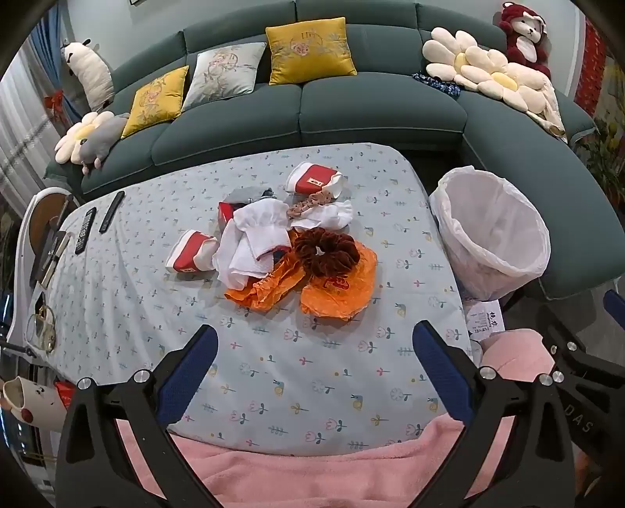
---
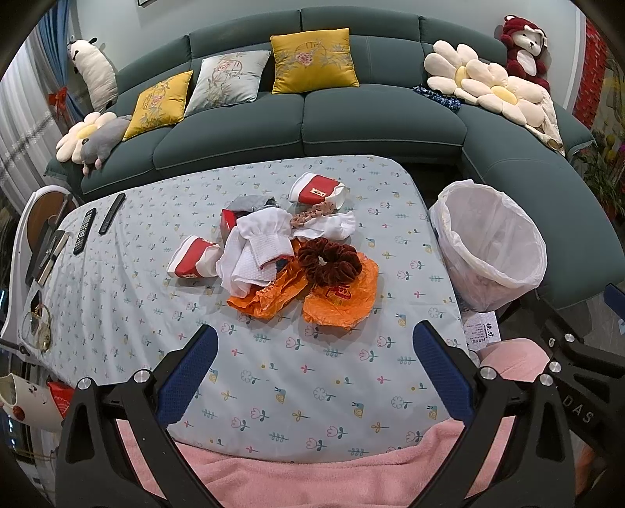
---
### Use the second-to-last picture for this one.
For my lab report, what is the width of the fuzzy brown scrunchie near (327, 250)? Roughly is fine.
Around 8 centimetres.

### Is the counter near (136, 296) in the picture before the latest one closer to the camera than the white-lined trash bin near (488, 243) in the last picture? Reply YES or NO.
YES.

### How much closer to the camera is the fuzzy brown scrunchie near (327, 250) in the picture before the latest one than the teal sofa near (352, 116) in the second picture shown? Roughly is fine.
48 centimetres.

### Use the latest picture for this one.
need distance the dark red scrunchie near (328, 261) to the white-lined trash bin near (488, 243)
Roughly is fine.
Around 43 centimetres.

